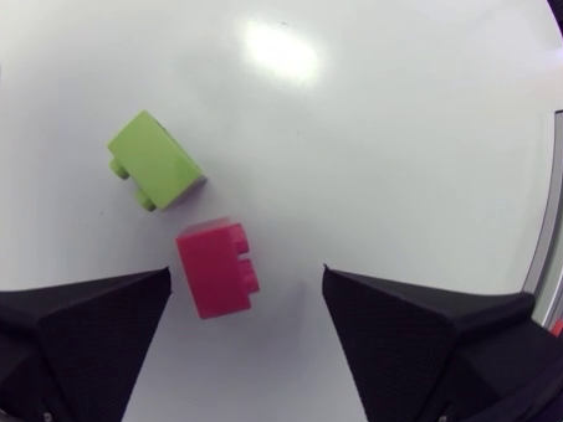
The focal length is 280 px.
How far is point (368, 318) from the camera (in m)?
0.073
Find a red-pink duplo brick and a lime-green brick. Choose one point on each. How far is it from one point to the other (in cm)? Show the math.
Red-pink duplo brick: pixel (218, 268), depth ~ 9.5 cm
Lime-green brick: pixel (155, 161), depth ~ 9.1 cm
Offset in the image plane ~ 4.2 cm
Depth offset = 9.5 - 9.1 = 0.4 cm
Straight-line distance = sqrt(offset in the image plane**2 + depth offset**2) = sqrt(4.2**2 + 0.4**2) = 4.2 cm
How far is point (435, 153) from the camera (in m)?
0.131
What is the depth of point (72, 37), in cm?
11.4
